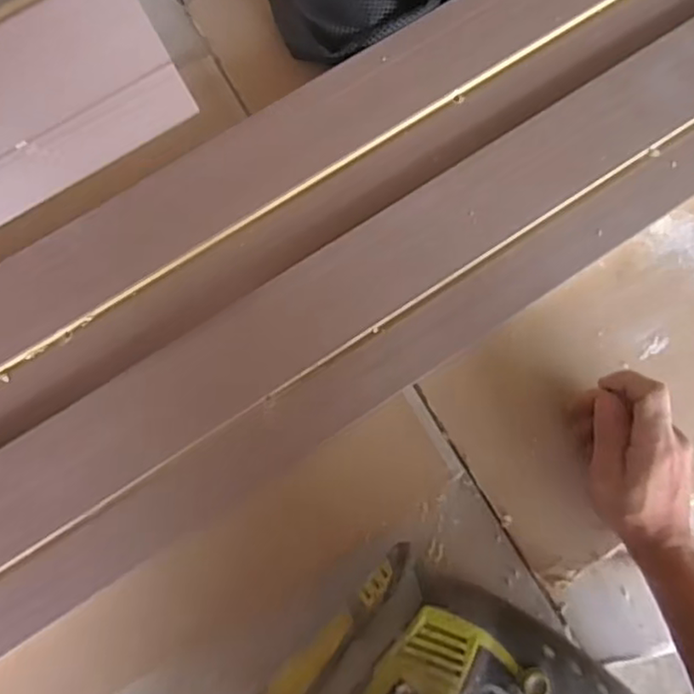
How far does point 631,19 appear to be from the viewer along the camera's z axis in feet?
1.618

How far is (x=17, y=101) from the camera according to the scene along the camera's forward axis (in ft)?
1.311

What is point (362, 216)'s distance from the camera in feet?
1.611

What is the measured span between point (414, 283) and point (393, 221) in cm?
5.1

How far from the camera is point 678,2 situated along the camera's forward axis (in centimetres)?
49.7

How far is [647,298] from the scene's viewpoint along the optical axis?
0.514 m

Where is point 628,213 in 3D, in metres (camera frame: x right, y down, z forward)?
(0.216, -0.108, 0.495)

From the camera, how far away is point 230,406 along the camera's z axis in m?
0.486

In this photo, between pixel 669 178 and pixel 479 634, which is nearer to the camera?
pixel 479 634

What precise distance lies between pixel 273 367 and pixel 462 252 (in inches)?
6.65

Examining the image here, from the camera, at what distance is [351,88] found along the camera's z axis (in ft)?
1.608

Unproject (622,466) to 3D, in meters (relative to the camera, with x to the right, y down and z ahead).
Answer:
(0.181, 0.073, 0.448)

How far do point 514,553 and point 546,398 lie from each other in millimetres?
114

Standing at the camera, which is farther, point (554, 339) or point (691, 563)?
point (554, 339)

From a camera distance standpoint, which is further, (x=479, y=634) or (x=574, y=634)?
(x=574, y=634)

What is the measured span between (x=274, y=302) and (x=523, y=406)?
0.669 ft

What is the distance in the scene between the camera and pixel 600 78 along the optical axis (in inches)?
19.27

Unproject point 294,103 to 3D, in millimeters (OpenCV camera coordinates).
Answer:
(-44, -202, 494)

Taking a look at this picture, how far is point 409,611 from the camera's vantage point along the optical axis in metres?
0.445

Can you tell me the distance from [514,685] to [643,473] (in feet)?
0.521

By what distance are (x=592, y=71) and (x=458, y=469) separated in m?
0.327
